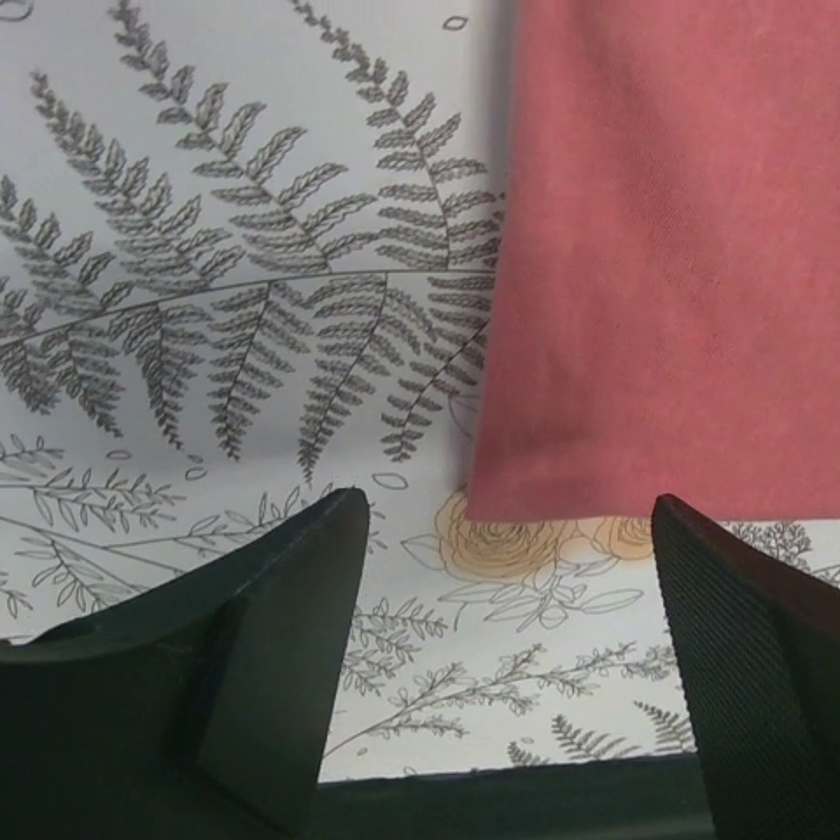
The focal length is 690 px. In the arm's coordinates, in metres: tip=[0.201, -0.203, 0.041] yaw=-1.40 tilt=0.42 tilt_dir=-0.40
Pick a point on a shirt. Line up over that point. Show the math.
Shirt: pixel (786, 247)
Going straight down, the gripper lands at: (484, 458)
Gap right in the picture ≈ 0.069 m
Gap up in the picture ≈ 0.049 m
Picture right, in the arm's axes = (cos(yaw), sin(yaw)) = (cos(-1.40), sin(-1.40)) = (0.170, -0.985)
Picture up, in the arm's axes = (-sin(yaw), cos(yaw)) = (0.985, 0.170)
Move = gap right × picture right + gap up × picture up = 0.069 × (0.170, -0.985) + 0.049 × (0.985, 0.170) = (0.060, -0.060) m
New position = tip + move = (0.201, -0.203) + (0.060, -0.060) = (0.261, -0.263) m
Length of the move = √(0.060² + (-0.060)²) = 0.085 m
Lined up to begin with (within 0.02 m)? 0.085 ≥ 0.02, so no
